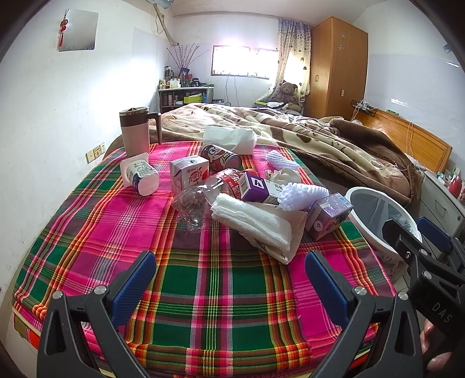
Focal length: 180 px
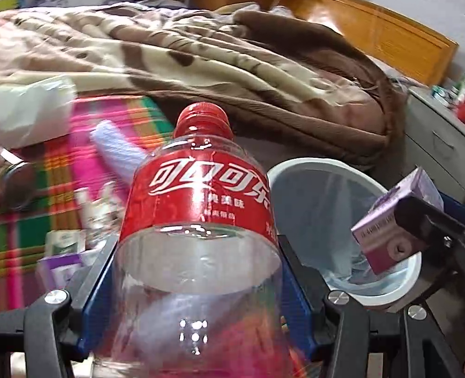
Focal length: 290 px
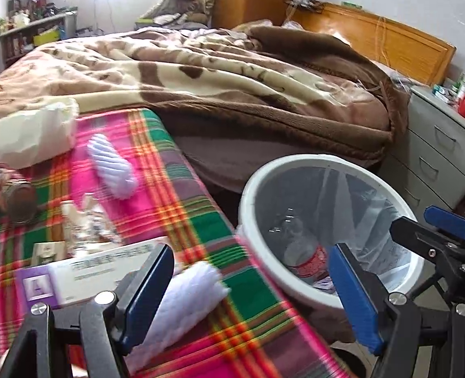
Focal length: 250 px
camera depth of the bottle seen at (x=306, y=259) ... 33 cm.
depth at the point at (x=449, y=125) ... 59 cm.
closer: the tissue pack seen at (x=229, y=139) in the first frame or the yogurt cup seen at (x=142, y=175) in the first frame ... The yogurt cup.
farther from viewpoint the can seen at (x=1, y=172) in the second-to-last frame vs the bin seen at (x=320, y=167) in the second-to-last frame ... The bin.
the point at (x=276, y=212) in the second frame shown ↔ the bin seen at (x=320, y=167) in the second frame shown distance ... 10 cm.
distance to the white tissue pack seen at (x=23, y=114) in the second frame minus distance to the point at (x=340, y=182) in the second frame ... -16 cm.
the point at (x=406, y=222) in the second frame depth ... 14 cm.
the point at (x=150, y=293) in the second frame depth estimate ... 7 cm.
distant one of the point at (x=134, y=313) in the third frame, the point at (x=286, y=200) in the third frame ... The point at (x=286, y=200) in the third frame.
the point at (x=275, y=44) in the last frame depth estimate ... 102 cm.
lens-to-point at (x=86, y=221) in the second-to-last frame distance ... 22 cm.
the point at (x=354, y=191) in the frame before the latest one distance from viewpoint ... 42 cm.
